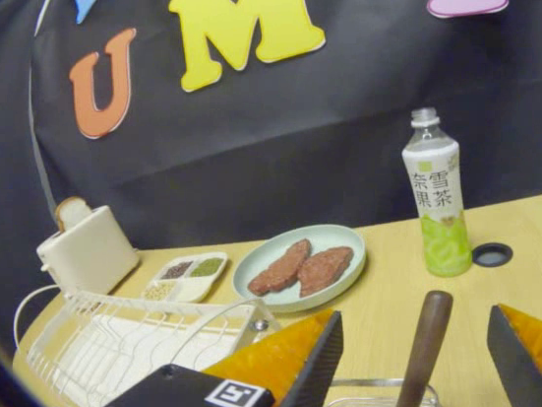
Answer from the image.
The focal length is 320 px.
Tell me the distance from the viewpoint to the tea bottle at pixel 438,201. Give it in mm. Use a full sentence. The z-distance from the camera to the tea bottle at pixel 438,201 is 294 millimetres.
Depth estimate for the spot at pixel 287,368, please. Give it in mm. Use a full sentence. Judging by eye, the spot at pixel 287,368 is 106 millimetres from the camera.
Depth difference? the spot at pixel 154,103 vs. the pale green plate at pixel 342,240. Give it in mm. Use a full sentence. Depth-wise, the spot at pixel 154,103 exceeds the pale green plate at pixel 342,240 by 231 millimetres.
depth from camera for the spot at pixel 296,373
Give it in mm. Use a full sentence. From the viewpoint of this photo, the spot at pixel 296,373 is 102 millimetres away.
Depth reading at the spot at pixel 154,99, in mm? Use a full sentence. Looking through the camera, the spot at pixel 154,99 is about 709 millimetres away.
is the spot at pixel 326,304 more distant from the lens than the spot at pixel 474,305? Yes
